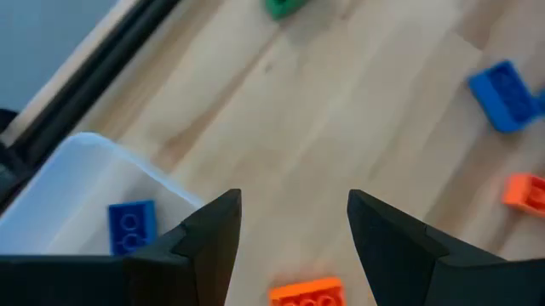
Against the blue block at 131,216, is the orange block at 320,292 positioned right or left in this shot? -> right
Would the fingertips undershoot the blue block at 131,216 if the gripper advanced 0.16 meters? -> no
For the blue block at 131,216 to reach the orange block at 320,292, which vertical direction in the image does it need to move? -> down
